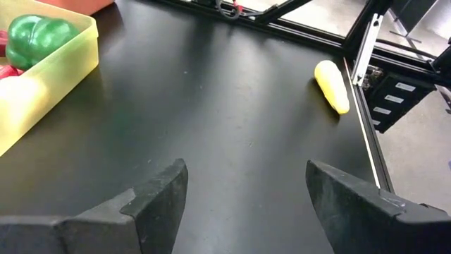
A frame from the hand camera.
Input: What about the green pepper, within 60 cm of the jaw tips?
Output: Yep.
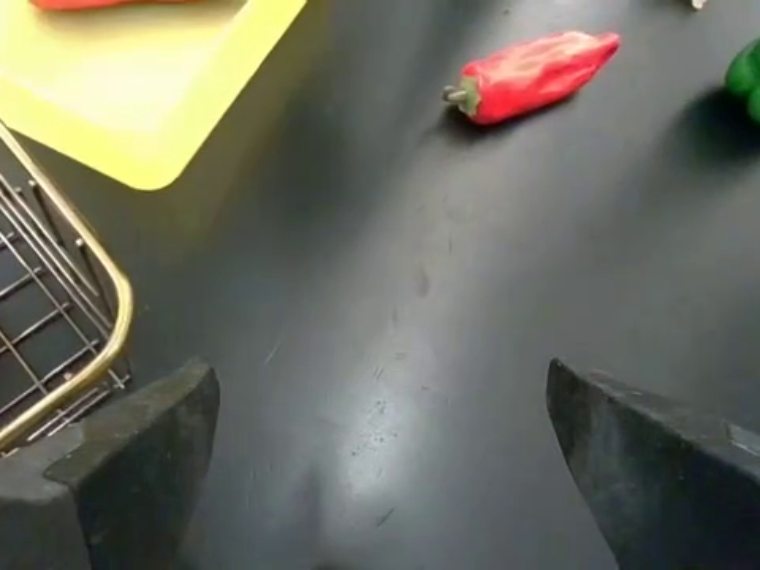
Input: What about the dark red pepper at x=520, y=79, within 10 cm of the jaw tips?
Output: Nope.
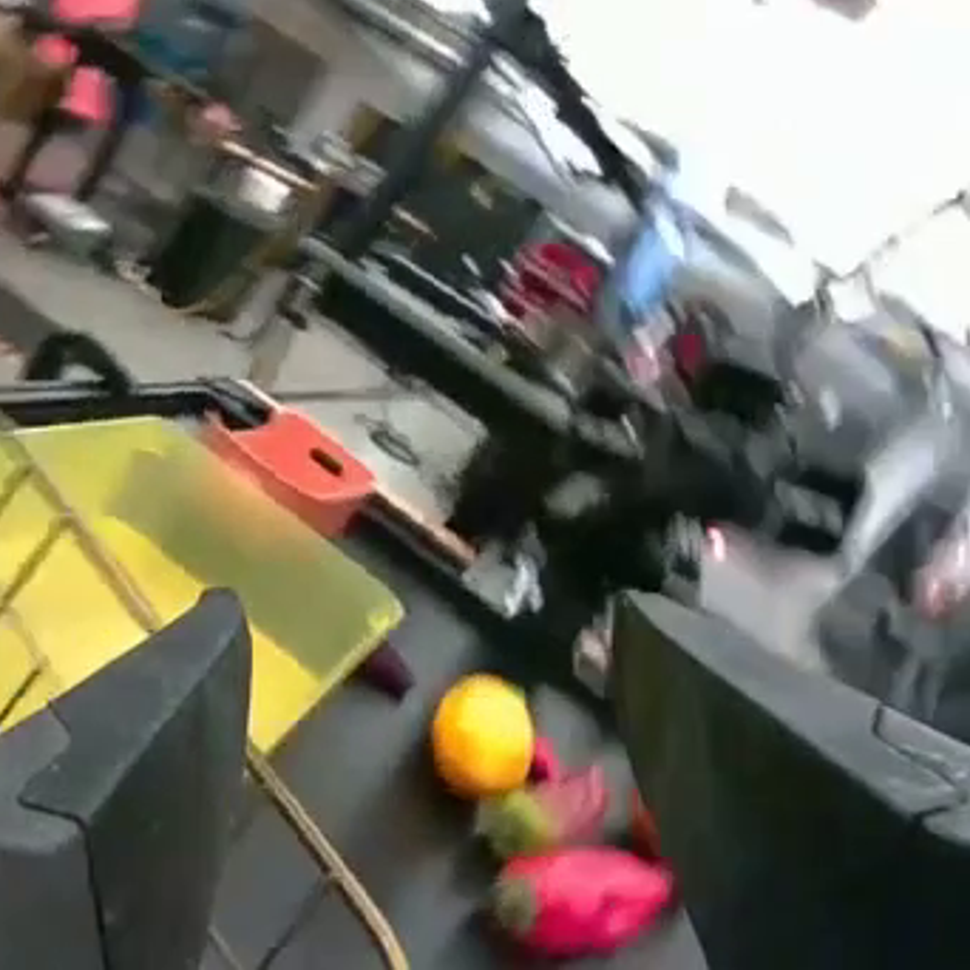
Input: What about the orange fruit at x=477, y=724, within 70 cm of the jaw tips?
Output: Yep.
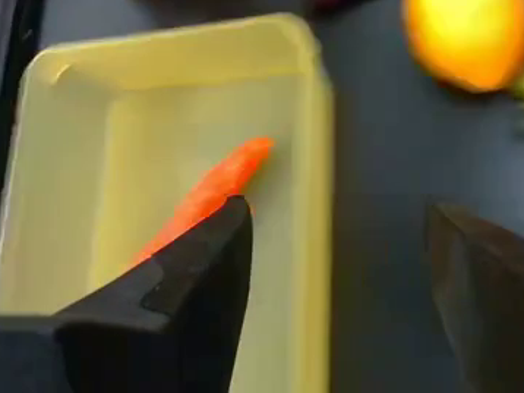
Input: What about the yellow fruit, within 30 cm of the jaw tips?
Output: Yep.
